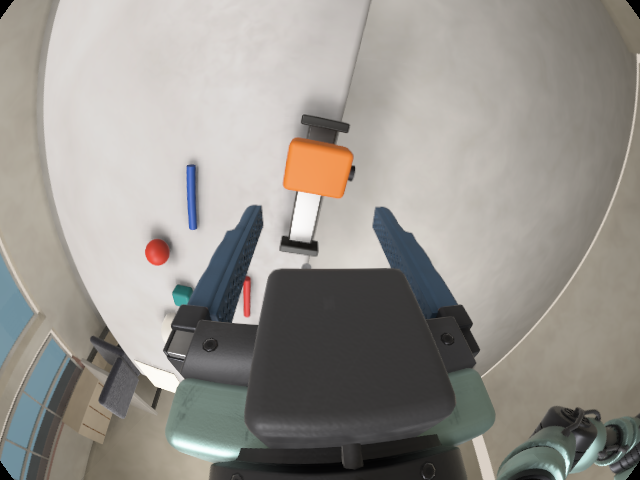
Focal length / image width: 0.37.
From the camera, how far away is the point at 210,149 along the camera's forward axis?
14.09 inches

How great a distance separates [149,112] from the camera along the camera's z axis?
1.002ft

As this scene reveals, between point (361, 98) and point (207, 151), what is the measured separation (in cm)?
89.5

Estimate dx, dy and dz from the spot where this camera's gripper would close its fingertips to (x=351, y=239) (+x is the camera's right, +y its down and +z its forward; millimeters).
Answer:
(189, 14, 1223)

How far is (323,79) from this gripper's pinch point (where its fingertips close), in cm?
27.3

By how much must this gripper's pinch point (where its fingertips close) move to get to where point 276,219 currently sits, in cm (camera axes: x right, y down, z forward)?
(-8.1, -2.1, 26.9)

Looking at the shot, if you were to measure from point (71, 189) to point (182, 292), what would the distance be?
43.4 centimetres

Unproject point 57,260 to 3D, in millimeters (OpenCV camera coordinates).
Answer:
(-2610, 204, 1257)

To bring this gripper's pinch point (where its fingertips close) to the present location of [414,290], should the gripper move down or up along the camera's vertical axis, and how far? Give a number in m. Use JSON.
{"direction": "down", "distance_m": 0.040}

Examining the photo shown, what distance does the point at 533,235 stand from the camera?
143.5cm

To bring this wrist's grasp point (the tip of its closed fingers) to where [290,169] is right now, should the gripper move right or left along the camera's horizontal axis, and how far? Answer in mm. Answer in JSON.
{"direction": "left", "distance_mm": 37}

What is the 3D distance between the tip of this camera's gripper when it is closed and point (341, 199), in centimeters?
111.0

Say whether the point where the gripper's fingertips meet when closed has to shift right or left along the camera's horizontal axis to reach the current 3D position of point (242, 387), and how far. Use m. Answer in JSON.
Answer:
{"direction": "left", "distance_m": 0.017}

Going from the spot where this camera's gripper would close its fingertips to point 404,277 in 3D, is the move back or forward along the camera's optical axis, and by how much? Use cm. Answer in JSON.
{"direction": "back", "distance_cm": 11.8}

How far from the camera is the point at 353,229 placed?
1.354 m

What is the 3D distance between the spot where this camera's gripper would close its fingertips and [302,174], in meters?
0.144

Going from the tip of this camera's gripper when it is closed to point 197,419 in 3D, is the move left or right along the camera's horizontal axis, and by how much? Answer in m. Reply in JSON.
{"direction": "left", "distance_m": 0.026}

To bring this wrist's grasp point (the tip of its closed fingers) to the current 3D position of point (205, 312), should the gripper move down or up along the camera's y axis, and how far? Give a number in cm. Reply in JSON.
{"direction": "down", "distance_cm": 4.3}

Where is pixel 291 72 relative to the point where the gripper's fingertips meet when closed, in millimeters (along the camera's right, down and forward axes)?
(-44, -244, 132)

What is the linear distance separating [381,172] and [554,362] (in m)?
3.743
